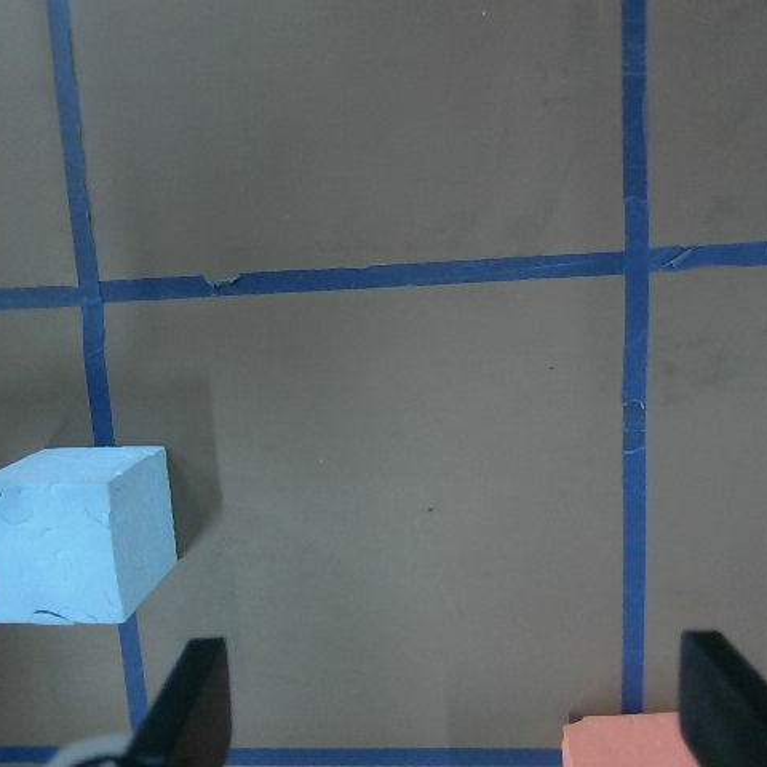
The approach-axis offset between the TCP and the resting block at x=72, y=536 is 14.0 centimeters.
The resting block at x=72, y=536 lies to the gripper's left.
